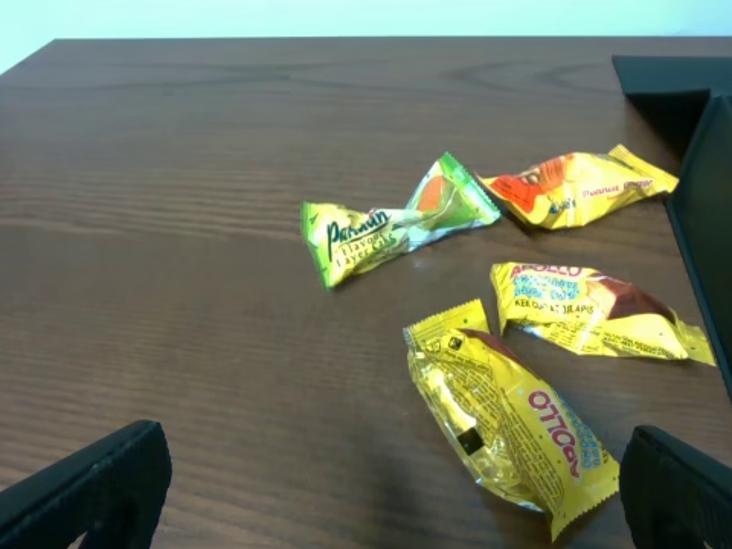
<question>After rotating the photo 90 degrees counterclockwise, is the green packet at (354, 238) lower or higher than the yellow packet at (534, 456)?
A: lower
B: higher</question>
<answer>A</answer>
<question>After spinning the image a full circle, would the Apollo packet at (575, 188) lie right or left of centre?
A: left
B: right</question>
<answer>B</answer>
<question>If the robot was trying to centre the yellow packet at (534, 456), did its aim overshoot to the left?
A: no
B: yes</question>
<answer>B</answer>
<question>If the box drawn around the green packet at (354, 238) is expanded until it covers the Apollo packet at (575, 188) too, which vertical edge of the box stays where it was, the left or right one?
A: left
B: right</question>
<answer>A</answer>
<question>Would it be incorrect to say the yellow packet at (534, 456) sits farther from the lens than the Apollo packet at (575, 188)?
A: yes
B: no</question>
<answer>A</answer>
